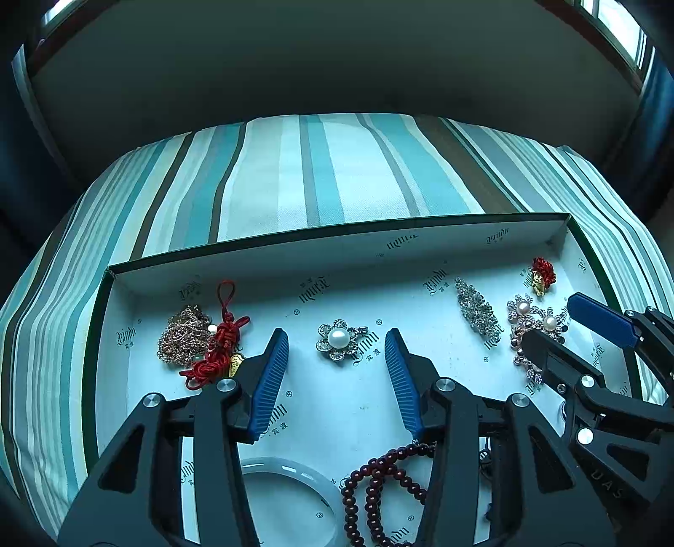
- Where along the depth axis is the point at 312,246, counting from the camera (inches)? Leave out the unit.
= 5.1
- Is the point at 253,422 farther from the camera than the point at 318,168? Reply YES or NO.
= NO
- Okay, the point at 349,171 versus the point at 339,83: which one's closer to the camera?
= point at 349,171
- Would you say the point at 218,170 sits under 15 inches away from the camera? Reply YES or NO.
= YES
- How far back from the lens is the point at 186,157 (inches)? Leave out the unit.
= 10.1
